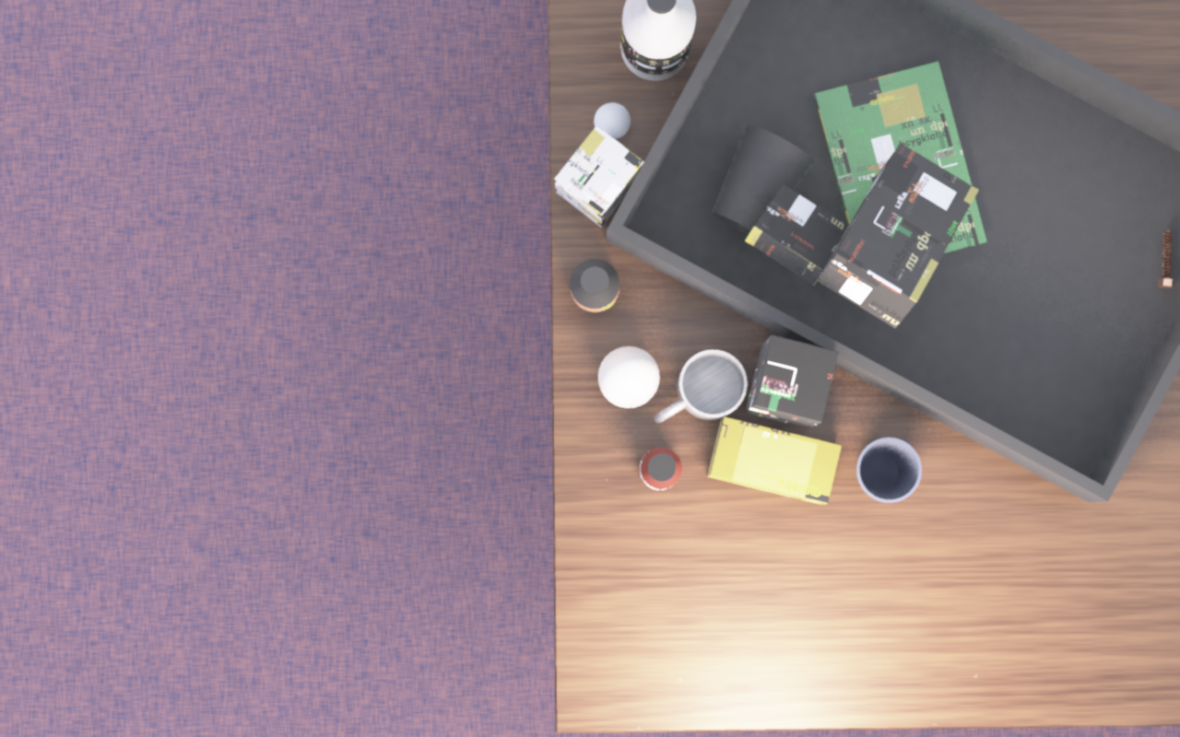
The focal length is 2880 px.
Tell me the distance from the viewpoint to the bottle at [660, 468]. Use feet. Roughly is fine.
10
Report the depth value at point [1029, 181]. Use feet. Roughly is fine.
10
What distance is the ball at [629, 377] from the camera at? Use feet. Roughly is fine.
10
